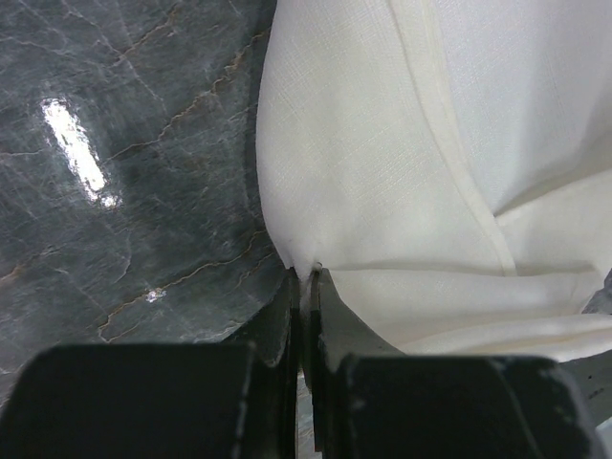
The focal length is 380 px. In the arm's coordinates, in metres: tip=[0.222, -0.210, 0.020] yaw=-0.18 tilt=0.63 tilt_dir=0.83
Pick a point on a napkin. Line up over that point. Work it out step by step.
Napkin: pixel (382, 153)
Where the gripper would land: (297, 266)
Error right in the image ≈ 0.038 m
Error up in the image ≈ 0.046 m
Image right, in the arm's axes = (cos(yaw), sin(yaw)) = (cos(-0.18), sin(-0.18)) = (0.984, -0.179)
Image up, in the arm's axes = (-sin(yaw), cos(yaw)) = (0.179, 0.984)
Move = error right × image right + error up × image up = 0.038 × (0.984, -0.179) + 0.046 × (0.179, 0.984) = (0.046, 0.038) m
Target = tip + move = (0.222, -0.210) + (0.046, 0.038) = (0.268, -0.172) m
Length of the move = √(0.046² + 0.038²) = 0.060 m
Lined up to begin with (within 0.02 m)? 0.060 ≥ 0.02, so no
